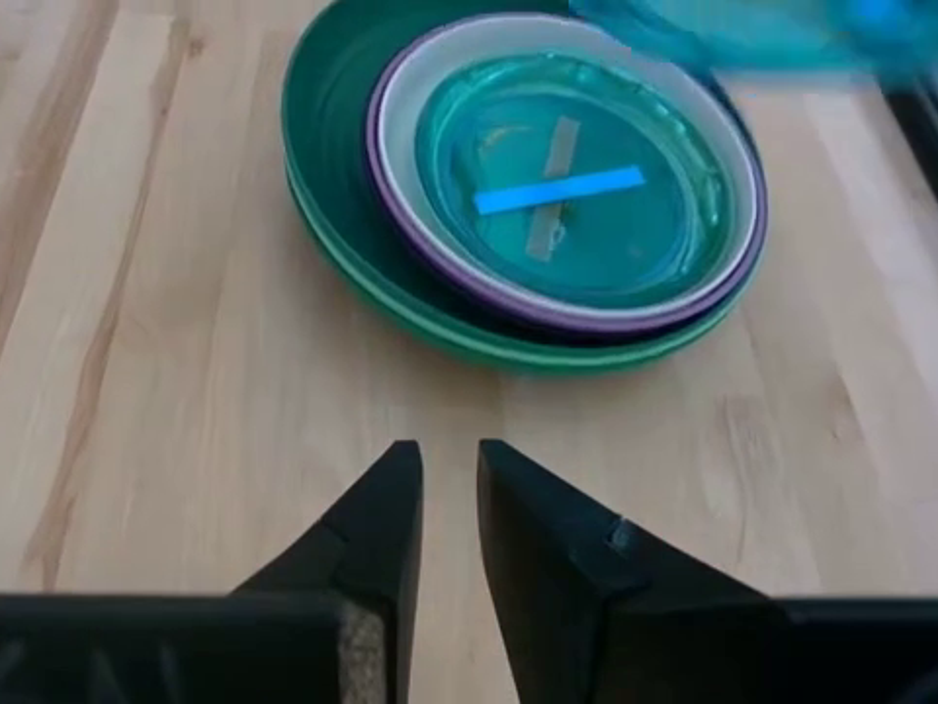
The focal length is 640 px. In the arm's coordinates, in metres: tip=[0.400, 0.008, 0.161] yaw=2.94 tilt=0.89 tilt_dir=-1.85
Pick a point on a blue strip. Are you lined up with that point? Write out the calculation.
Blue strip: at (557, 188)
Spot straight below the gripper: (371, 612)
Error right in the picture ≈ 0.085 m
Error up in the picture ≈ 0.189 m
Picture right, in the arm's axes = (cos(yaw), sin(yaw)) = (cos(2.94), sin(2.94)) = (-0.980, 0.200)
Picture up, in the arm's axes = (-sin(yaw), cos(yaw)) = (-0.200, -0.980)
Move = error right × picture right + error up × picture up = 0.085 × (-0.980, 0.200) + 0.189 × (-0.200, -0.980) = (-0.121, -0.168) m
Target = tip + move = (0.400, 0.008) + (-0.121, -0.168) = (0.279, -0.160) m
Distance to move = √((-0.121)² + (-0.168)²) = 0.207 m
Lined up (within 0.02 m)? 0.207 ≥ 0.02, so no
